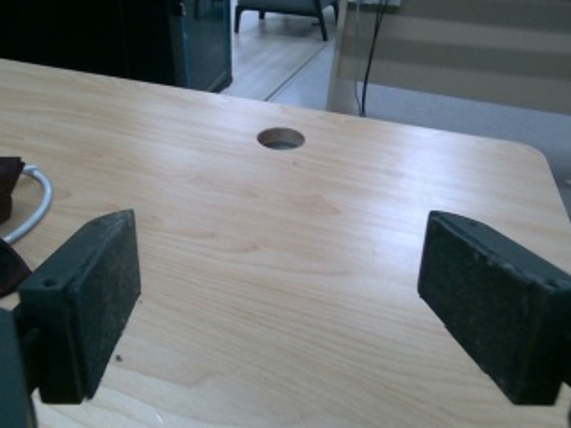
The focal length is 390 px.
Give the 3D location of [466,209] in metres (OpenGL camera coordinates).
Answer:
(0.144, 0.004, -0.325)

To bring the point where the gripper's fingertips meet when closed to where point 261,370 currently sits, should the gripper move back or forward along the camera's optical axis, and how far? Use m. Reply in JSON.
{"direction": "forward", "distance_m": 0.091}

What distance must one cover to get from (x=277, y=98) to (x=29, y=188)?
1902 millimetres

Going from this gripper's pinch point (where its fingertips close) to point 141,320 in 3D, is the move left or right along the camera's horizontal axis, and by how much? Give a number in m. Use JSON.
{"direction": "left", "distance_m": 0.082}

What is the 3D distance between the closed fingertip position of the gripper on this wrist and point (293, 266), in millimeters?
153

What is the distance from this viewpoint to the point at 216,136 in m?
0.400

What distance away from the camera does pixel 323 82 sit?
2321 millimetres

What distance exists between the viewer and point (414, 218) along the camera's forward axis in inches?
12.31

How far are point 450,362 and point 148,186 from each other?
254 mm

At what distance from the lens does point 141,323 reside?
219mm

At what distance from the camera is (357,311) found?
0.781ft

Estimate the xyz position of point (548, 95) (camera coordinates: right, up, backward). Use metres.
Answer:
(0.841, 0.382, -1.323)

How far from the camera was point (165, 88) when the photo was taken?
0.498 metres

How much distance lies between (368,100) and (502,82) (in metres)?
0.904

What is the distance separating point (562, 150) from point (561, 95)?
63.2 centimetres

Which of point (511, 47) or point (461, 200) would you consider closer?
point (461, 200)

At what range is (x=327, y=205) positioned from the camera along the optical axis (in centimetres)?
31.7

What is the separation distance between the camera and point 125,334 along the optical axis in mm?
212

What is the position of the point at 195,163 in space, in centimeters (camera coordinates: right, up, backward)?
(-8.5, 4.8, -35.8)

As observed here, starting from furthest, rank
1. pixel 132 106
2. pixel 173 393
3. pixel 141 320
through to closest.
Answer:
1. pixel 132 106
2. pixel 141 320
3. pixel 173 393

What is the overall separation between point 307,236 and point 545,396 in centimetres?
21.9

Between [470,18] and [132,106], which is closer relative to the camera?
[132,106]

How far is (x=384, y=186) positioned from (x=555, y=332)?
28.4 cm

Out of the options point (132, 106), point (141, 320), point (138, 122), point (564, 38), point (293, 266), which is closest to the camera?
point (141, 320)

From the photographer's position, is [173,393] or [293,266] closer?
[173,393]

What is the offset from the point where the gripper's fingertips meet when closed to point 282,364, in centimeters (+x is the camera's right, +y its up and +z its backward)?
(0.0, -7.4, -9.4)

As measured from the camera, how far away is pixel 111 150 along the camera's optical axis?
14.43 inches
